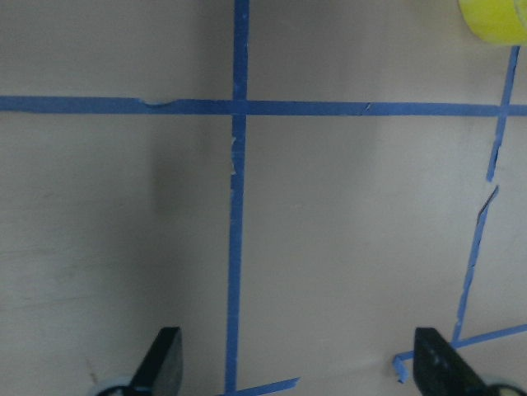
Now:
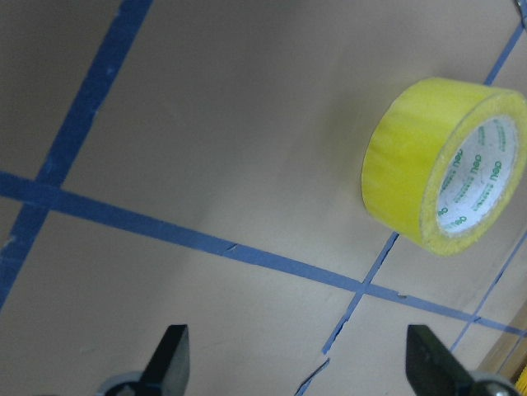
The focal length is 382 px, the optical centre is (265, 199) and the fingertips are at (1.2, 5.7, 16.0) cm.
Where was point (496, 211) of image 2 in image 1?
out of view
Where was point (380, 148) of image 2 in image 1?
out of view
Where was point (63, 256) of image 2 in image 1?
[263, 142]
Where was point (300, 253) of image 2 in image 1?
[428, 95]
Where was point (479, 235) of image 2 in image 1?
out of view
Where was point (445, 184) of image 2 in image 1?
out of view
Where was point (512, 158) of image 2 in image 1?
out of view
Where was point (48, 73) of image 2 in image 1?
[215, 33]
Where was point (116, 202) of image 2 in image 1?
[280, 98]
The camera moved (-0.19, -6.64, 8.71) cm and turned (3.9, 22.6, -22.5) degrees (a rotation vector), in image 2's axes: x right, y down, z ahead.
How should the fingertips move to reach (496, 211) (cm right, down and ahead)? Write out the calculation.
In image 1: out of view, so can't triangulate
Depth by eye ≈ 28.4 cm
Right of the camera = (x - centre x) * depth / focal length = (496 - 265) * 28.4 / 382 = 17.2 cm
Down from the camera = (y - centre y) * depth / focal length = (211 - 199) * 28.4 / 382 = 0.9 cm
Offset = (right, down, depth) - fingertips = (17.2, 0.9, 28.4) - (1.2, 5.7, 16.0) = (16.0, -4.8, 12.4) cm
Is that point where the fingertips would close? no
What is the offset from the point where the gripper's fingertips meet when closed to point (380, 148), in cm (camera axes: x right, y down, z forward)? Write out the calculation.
In image 1: out of view, so can't triangulate
Depth by eye ≈ 24.5 cm
Right of the camera = (x - centre x) * depth / focal length = (380 - 265) * 24.5 / 382 = 7.4 cm
Down from the camera = (y - centre y) * depth / focal length = (148 - 199) * 24.5 / 382 = -3.3 cm
Offset = (right, down, depth) - fingertips = (7.4, -3.3, 24.5) - (1.2, 5.7, 16.0) = (6.2, -9.0, 8.5) cm
Is that point where the fingertips would close? no
